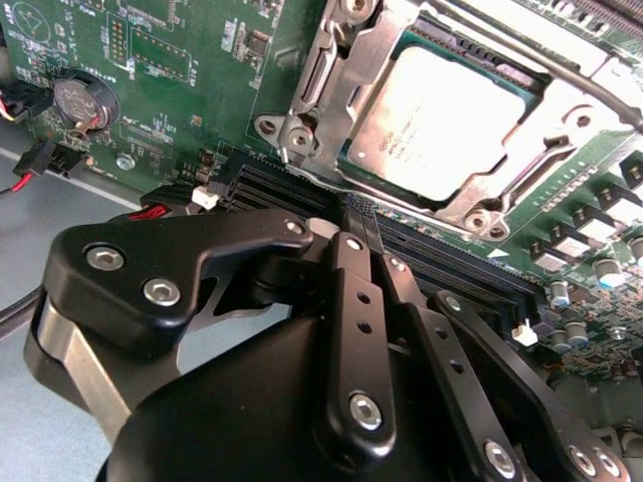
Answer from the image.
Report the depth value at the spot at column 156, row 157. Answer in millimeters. 163 mm
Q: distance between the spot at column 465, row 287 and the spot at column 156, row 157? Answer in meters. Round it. 0.14 m
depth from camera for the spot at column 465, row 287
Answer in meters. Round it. 0.17 m
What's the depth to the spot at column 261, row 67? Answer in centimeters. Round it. 12 cm
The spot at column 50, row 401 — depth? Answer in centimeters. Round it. 13 cm
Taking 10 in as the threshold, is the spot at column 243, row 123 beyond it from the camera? Nope
